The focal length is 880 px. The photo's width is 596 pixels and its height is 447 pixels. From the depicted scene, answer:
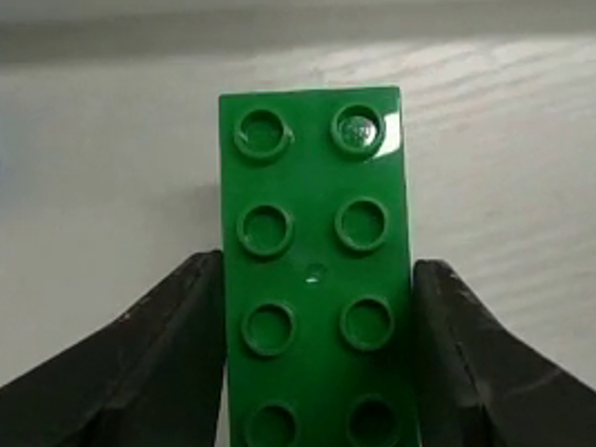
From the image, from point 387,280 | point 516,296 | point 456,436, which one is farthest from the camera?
point 516,296

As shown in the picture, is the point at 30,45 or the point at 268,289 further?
the point at 30,45

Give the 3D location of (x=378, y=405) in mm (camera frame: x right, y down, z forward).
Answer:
(13, 29, 141)

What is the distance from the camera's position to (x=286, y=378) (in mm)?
142

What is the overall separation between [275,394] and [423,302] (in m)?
0.031

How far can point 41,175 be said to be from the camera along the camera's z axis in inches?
7.81

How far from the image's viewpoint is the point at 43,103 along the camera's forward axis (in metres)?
0.199

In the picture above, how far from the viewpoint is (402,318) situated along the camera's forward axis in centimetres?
14.1

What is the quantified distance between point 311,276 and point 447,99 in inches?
2.96

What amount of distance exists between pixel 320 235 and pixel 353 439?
33 mm

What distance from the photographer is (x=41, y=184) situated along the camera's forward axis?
198 mm

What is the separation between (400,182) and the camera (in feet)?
0.471

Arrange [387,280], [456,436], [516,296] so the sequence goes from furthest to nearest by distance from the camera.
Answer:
[516,296]
[387,280]
[456,436]

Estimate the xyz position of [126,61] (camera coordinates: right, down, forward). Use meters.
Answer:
(-0.039, -0.037, 0.200)

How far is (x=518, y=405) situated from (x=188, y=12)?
0.460ft

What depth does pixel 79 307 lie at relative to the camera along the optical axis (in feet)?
0.646

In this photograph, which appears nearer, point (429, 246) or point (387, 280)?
point (387, 280)

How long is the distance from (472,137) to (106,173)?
0.083 m

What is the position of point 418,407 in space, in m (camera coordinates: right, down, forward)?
(0.020, 0.030, 0.144)

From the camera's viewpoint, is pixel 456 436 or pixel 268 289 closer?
pixel 456 436

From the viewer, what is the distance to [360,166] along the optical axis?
5.67 inches

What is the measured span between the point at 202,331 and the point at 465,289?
37mm

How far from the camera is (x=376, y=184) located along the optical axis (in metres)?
0.144
